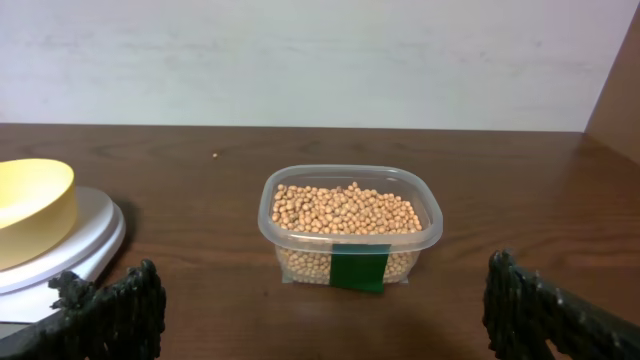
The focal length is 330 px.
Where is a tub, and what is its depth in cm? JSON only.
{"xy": [346, 220], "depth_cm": 28.8}
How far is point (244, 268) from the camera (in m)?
0.317
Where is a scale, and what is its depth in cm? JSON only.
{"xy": [74, 245], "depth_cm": 27.9}
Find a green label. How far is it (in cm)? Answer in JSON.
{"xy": [357, 267], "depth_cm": 27.1}
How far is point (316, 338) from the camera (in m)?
0.257
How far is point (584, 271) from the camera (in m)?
0.323
